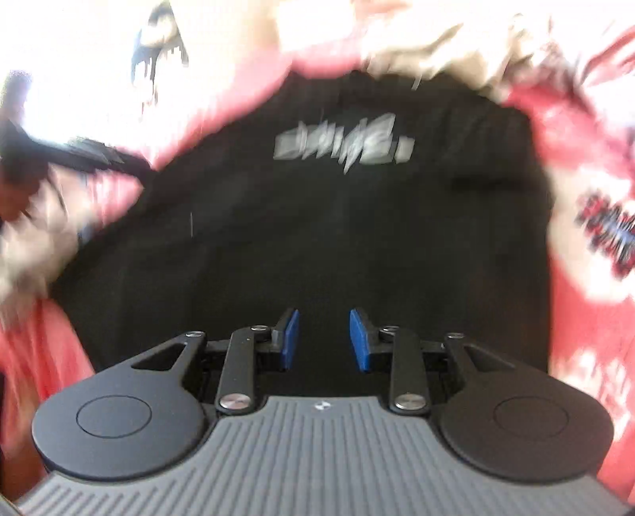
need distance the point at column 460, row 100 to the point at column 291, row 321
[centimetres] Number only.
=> 37
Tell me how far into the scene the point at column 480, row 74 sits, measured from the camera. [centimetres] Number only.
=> 37
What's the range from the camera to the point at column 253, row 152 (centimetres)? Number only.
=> 31
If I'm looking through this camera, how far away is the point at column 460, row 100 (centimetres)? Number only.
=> 33
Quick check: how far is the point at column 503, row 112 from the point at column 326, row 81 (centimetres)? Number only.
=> 26
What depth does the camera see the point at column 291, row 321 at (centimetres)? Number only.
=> 11
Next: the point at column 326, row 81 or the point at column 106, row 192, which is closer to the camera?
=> point at column 106, row 192
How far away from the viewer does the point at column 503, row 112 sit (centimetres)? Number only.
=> 31
